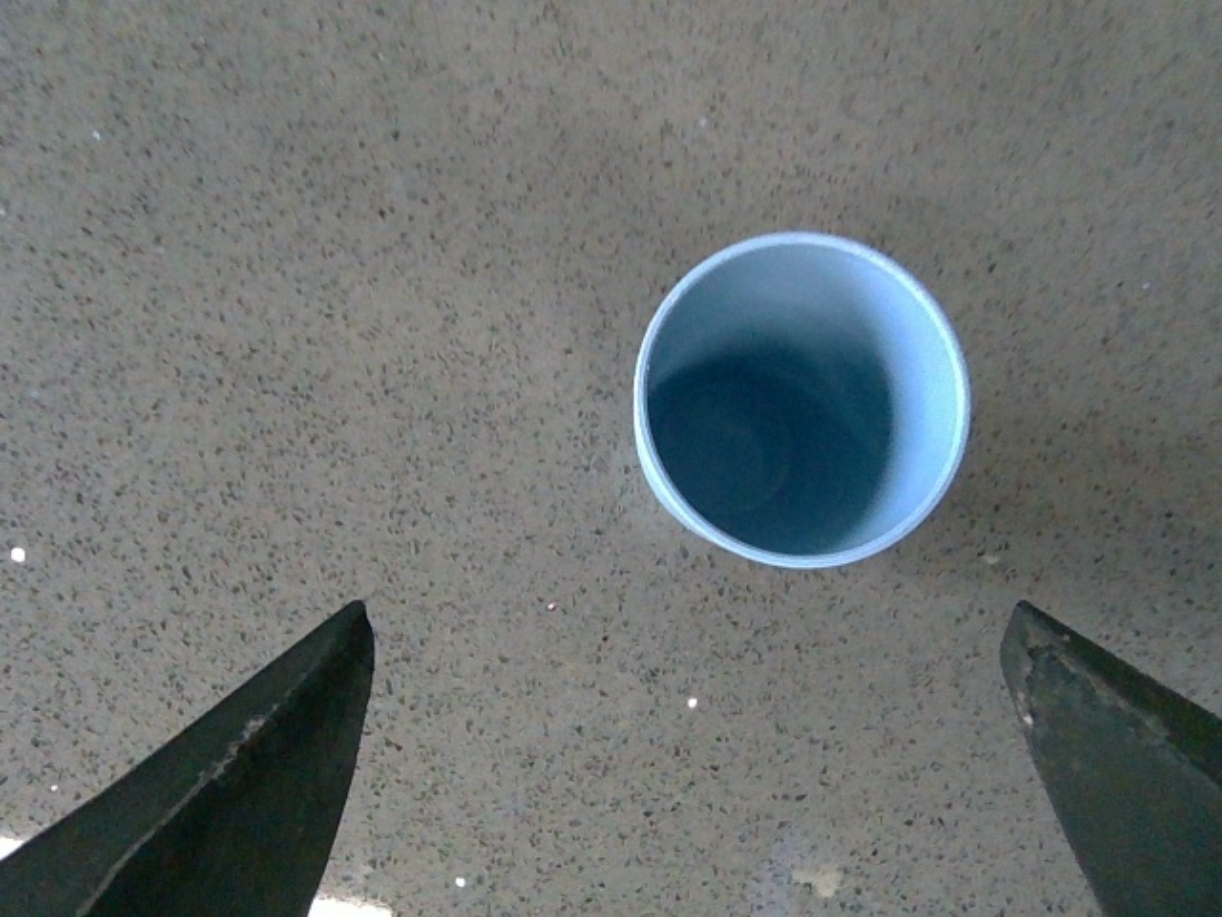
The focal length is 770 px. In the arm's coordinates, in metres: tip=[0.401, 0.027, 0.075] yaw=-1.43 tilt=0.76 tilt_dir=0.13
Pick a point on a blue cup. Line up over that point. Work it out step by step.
Blue cup: at (829, 363)
Spot straight below the gripper: (621, 643)
Offset right in the picture ~ 0.058 m
Offset up in the picture ~ 0.082 m
Picture right, in the arm's axes = (cos(yaw), sin(yaw)) = (cos(-1.43), sin(-1.43)) = (0.140, -0.990)
Picture up, in the arm's axes = (-sin(yaw), cos(yaw)) = (0.990, 0.140)
Move = offset right * picture right + offset up * picture up = 0.058 * (0.140, -0.990) + 0.082 * (0.990, 0.140) = (0.089, -0.046) m
Goal = tip + move = (0.401, 0.027) + (0.089, -0.046) = (0.490, -0.019) m
Distance to move = sqrt(0.089**2 + (-0.046)**2) = 0.100 m
Lined up already (within 0.02 m)? 0.100 >= 0.02, so no
